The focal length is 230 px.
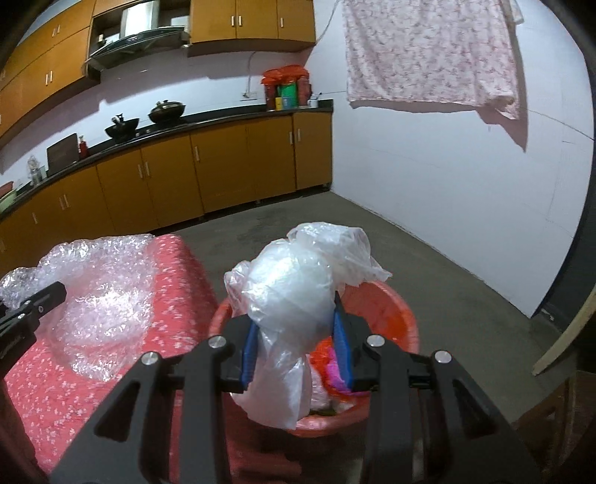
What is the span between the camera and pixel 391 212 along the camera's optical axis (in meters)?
1.495

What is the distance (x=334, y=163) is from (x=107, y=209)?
190.6 centimetres

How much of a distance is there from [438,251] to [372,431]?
56.23 inches

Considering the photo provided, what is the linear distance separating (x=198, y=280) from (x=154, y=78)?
6.609 feet

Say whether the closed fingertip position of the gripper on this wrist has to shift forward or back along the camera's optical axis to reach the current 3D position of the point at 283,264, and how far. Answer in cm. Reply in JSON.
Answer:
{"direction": "back", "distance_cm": 3.0}

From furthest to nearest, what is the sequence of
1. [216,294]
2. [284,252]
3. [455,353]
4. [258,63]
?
[258,63] > [216,294] > [455,353] > [284,252]

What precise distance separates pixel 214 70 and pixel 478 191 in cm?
223.1

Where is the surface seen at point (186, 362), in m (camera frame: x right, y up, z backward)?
(-0.035, -0.038, -0.060)

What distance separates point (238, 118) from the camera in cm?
142.5

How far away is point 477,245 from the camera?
0.930 metres

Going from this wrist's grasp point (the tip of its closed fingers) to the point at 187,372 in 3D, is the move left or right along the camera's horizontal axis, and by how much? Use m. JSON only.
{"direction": "left", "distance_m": 0.034}

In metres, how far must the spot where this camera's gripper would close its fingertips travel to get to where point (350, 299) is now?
0.282

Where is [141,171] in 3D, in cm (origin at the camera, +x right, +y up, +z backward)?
(-107.9, 50.1, -127.2)

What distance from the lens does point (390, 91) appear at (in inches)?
41.71

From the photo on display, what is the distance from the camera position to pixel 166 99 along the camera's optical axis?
1482 mm

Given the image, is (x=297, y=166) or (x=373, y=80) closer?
(x=373, y=80)

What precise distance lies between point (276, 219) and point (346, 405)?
1.435 metres

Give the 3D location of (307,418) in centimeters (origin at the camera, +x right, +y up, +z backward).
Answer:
(1.1, -17.1, -17.5)

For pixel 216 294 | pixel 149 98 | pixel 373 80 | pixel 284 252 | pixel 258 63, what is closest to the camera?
pixel 284 252

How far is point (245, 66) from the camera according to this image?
164.6 cm

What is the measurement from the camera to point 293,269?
0.096 meters

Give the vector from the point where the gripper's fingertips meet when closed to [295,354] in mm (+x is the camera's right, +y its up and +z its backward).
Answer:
(-1, -12, 38)

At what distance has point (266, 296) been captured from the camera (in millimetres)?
92

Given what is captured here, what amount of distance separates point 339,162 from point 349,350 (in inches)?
76.73

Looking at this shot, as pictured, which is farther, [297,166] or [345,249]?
[297,166]

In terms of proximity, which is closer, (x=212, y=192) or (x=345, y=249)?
(x=345, y=249)

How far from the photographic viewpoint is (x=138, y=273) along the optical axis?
146mm
